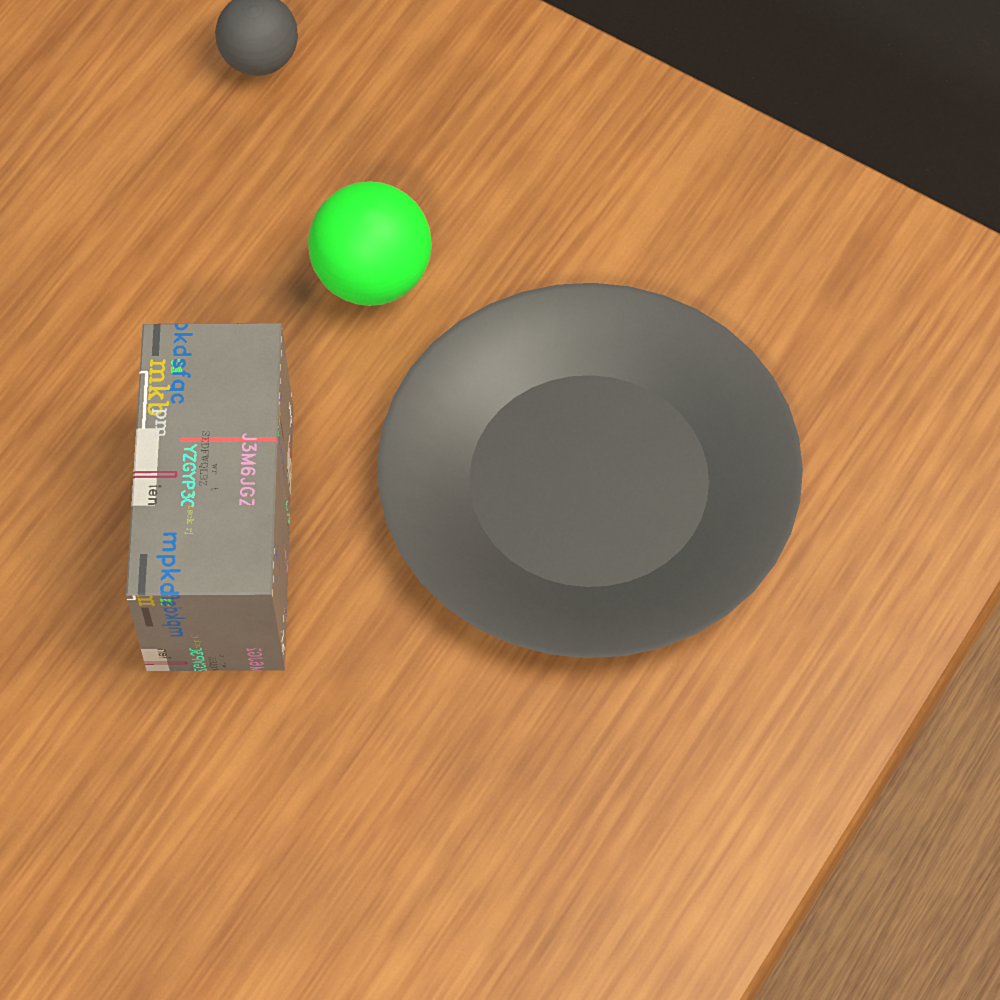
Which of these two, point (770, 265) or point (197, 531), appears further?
point (770, 265)

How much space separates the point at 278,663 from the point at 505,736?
10.4 centimetres

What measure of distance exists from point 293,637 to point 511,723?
0.104 m

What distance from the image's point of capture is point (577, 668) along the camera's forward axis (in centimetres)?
127.9

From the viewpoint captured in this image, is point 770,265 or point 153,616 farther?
point 770,265

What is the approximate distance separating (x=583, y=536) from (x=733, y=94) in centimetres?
74.3

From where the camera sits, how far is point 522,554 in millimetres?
1300

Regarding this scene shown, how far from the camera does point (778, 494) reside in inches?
51.16

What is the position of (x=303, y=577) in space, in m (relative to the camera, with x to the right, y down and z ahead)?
(-0.087, 0.034, 1.300)

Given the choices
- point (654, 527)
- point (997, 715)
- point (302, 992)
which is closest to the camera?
point (302, 992)

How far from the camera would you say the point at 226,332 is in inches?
49.92

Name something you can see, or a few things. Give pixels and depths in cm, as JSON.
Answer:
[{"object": "plate", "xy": [589, 470], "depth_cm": 131.9}]

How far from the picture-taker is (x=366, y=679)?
127.7cm

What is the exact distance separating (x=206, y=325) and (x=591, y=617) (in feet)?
0.689

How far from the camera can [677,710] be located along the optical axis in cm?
126.9

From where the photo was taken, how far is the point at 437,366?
1.330 meters

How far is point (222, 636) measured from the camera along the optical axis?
124.7 centimetres

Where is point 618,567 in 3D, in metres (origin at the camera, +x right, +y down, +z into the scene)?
(0.052, 0.030, 1.297)
